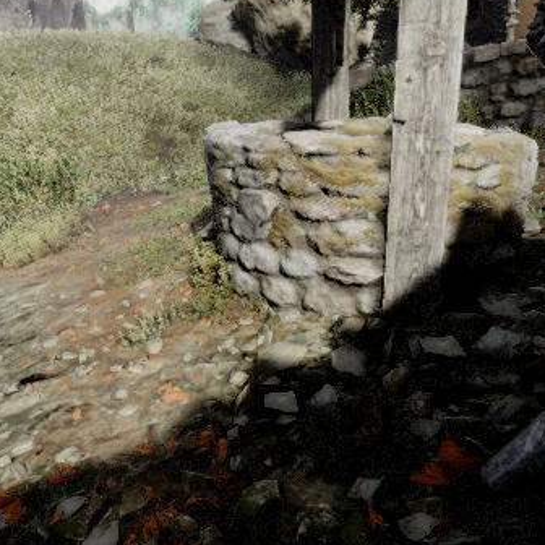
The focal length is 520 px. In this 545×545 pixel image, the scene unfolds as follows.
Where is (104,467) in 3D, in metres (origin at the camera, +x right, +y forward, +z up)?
(-0.68, 2.03, -0.78)

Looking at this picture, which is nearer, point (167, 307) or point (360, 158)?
point (360, 158)

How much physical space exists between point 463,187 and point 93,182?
21.4 ft

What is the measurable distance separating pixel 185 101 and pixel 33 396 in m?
8.39

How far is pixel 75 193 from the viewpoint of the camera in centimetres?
778

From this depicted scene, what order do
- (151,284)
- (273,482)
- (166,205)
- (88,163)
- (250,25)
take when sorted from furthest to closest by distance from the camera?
(250,25) > (88,163) > (166,205) > (151,284) > (273,482)

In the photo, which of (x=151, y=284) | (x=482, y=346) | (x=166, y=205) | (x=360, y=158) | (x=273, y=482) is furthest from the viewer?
(x=166, y=205)

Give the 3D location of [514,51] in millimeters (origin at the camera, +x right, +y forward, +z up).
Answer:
(2227, 4965, 2037)

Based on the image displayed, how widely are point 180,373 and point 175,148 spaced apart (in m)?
6.82

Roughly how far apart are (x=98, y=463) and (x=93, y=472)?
0.05m

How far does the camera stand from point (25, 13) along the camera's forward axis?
37.7m

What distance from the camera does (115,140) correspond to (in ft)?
26.6

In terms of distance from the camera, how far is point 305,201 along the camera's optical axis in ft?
8.53

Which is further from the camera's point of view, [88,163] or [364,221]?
[88,163]

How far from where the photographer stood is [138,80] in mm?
9768

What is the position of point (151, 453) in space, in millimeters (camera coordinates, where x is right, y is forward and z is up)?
(-481, 2009, -716)

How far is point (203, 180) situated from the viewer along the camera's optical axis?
20.2ft

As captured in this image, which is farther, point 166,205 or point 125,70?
point 125,70

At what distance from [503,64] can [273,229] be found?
363 centimetres

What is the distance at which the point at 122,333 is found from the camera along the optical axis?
3051mm

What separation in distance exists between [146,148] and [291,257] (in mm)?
6392

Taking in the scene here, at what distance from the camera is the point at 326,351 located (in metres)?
2.46

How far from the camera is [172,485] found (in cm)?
187
